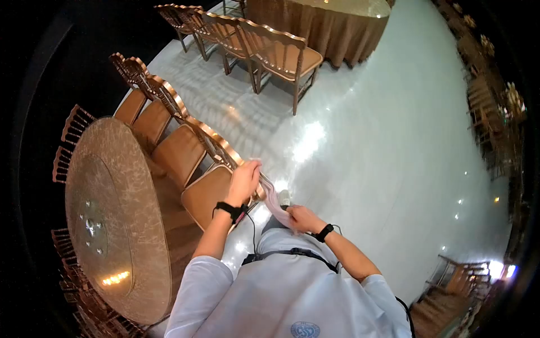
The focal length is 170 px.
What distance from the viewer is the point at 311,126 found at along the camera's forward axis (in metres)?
1.537

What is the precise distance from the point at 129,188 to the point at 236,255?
100.1 centimetres

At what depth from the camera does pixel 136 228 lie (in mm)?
636

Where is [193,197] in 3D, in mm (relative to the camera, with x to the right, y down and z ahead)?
(-476, 211, 967)

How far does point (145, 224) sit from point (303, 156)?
4.180 ft

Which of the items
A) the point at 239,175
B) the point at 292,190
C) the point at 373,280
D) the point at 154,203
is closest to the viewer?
the point at 373,280

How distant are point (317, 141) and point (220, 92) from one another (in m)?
1.032

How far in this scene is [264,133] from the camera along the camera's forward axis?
1507mm

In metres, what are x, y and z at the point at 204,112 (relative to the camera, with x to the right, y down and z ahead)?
(-0.632, -0.465, 1.503)

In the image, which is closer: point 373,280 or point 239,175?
point 373,280

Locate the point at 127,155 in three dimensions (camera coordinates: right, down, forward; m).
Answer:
(-0.812, -0.039, 0.720)

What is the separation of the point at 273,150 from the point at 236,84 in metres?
0.757

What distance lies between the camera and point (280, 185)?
1434 millimetres

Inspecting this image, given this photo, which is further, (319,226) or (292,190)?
(292,190)

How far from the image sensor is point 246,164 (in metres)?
0.479

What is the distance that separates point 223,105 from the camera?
59.68 inches

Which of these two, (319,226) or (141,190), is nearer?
(319,226)

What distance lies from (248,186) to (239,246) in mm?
1126

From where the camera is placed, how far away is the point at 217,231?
376mm

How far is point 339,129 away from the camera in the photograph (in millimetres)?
1496

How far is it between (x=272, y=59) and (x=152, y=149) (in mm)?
1075

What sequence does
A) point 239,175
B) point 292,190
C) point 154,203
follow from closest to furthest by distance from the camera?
1. point 239,175
2. point 154,203
3. point 292,190

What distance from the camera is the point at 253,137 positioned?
4.990 ft
